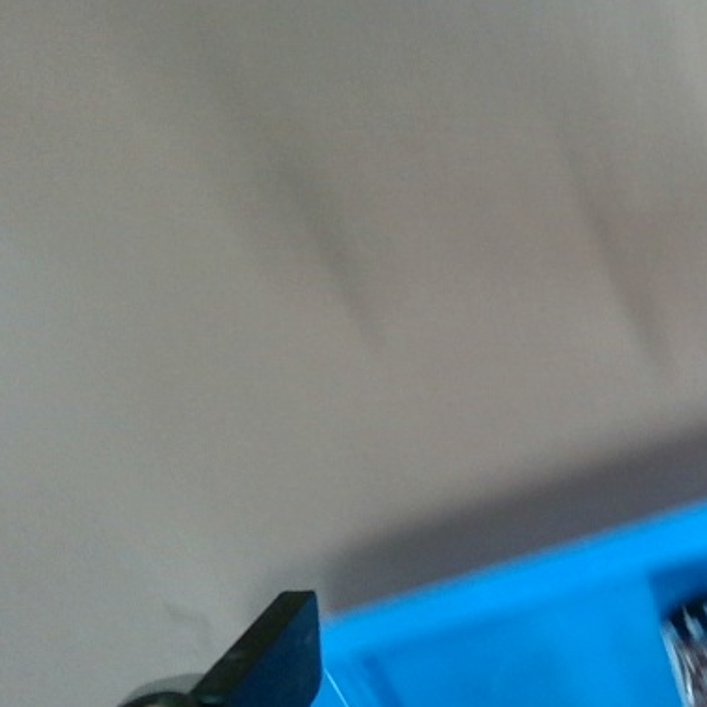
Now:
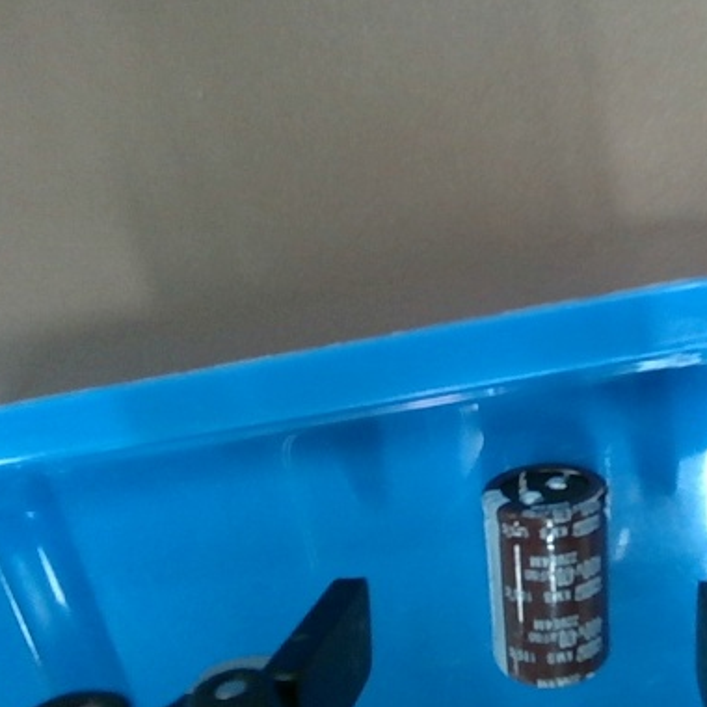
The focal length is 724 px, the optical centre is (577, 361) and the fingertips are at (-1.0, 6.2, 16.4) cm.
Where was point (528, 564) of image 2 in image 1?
[701, 675]
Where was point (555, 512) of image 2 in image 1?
out of view
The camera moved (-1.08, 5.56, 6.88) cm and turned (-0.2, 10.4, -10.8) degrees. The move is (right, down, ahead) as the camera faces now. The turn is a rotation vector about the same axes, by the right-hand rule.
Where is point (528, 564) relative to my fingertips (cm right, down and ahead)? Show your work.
Same point in image 1: (701, 675)
Lens distortion: small
Corrected for the turn = (701, 675) rotated by (0.2, -10.4, 10.8) degrees = (509, 675)
Disparity in y = 675 − 564 = 111 px
Pixels from centre = 675 − 361 = 314 px
Depth = (focal length × move down − pixels from centre × move ahead) ÷ disparity = (724 × 5.56 − 314 × 6.88) ÷ 111 = (4025.44 − 2160.32) ÷ 111 = 1865.12 ÷ 111 = 16.8 cm
Right of the camera = (x − centre x) × depth ÷ focal length = (528 − 577) × 16.8 ÷ 724 = -1.1 cm
Down from the camera = (y − centre y) × depth ÷ focal length = (564 − 361) × 16.8 ÷ 724 = 4.7 cm
From the fingertips = (right, down, depth) − fingertips = (-1.1, 4.7, 16.8) − (-1.0, 6.2, 16.4) = (-0.1, -1.5, 0.4) cm
Between the fingers? maybe
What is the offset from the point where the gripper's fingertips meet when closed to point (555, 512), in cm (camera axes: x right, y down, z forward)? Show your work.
Same point in image 1: out of view, so can't triangulate
Depth by eye ≈ 16.0 cm
Right of the camera = (x − centre x) × depth ÷ focal length = (555 − 577) × 16.0 ÷ 724 = -0.5 cm
Down from the camera = (y − centre y) × depth ÷ focal length = (512 − 361) × 16.0 ÷ 724 = 3.3 cm
From the fingertips = (right, down, depth) − fingertips = (-0.5, 3.3, 16.0) − (-1.0, 6.2, 16.4) = (0.5, -2.9, -0.4) cm
Between the fingers? no
